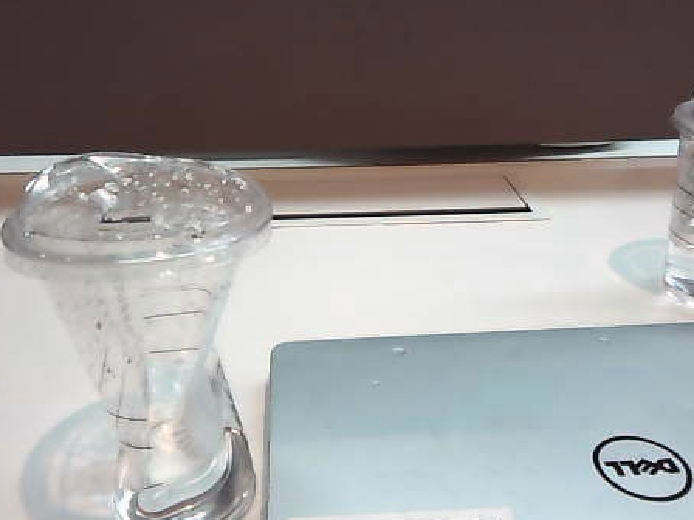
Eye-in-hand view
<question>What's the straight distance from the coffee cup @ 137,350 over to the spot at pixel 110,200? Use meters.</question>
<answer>0.053</answer>
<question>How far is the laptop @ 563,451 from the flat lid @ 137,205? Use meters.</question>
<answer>0.214</answer>
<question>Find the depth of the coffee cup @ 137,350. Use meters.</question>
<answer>0.241</answer>
